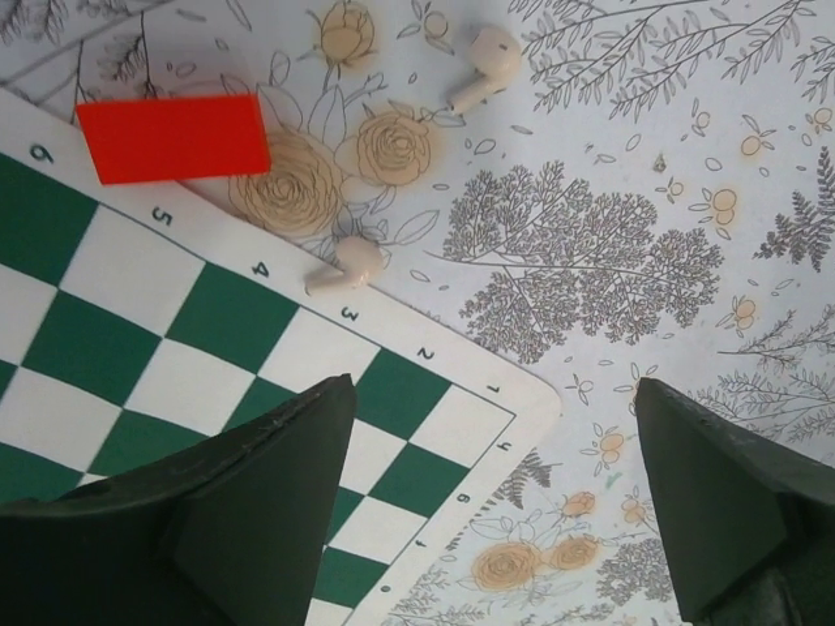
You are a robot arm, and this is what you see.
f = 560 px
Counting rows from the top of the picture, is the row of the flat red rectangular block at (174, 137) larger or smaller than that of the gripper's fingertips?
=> smaller
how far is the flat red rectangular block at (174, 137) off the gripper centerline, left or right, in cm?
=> left: 10.0 cm
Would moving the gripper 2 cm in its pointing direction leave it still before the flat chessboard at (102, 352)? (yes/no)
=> yes
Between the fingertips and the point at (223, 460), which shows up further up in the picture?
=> the fingertips
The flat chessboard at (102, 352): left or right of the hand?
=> left
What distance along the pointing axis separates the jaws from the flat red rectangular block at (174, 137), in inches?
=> 2.9 in
